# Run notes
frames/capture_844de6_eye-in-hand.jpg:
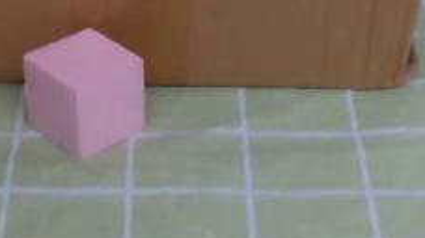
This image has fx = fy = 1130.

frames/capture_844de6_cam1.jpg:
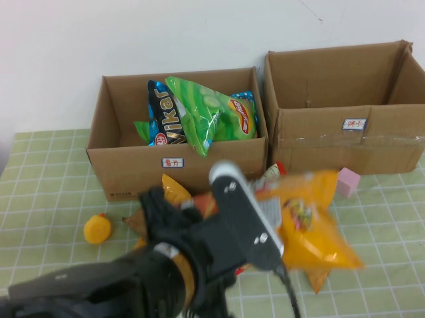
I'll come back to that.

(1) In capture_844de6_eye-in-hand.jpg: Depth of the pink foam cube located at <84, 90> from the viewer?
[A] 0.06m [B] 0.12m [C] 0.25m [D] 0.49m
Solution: D
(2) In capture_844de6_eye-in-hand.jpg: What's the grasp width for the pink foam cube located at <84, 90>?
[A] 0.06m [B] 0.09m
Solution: A
